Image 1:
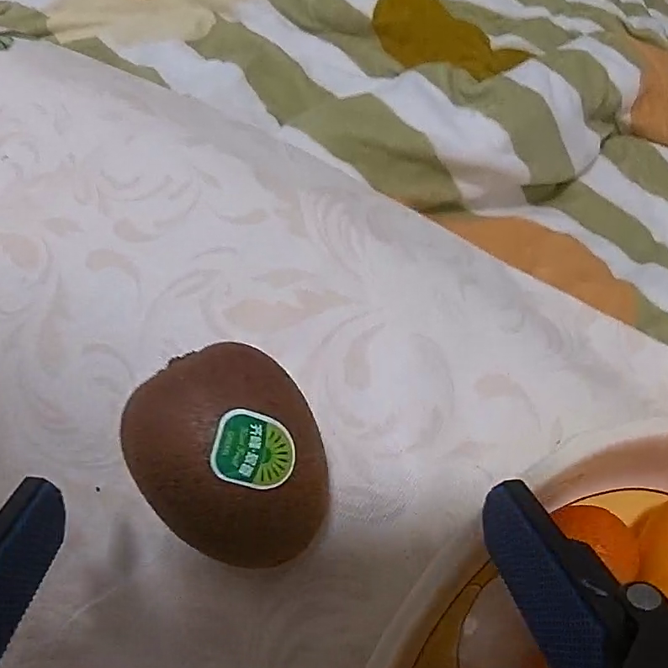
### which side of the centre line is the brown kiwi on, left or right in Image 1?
Left

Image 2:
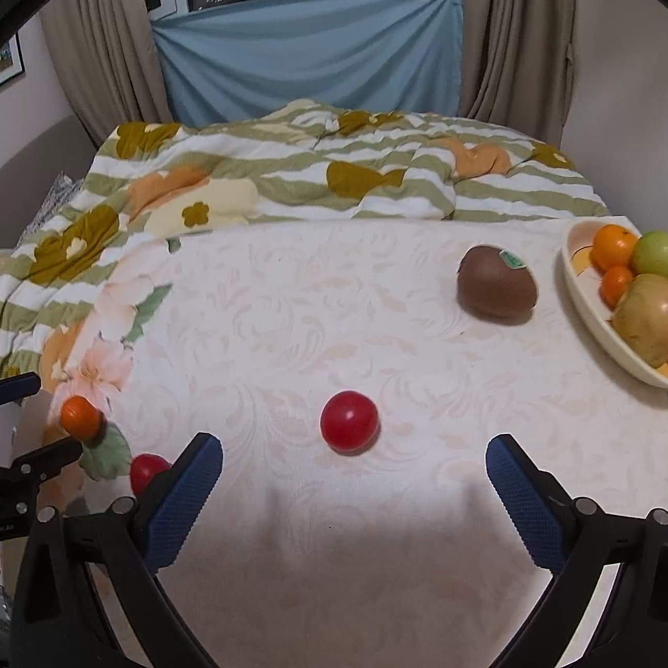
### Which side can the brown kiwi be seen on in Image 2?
Right

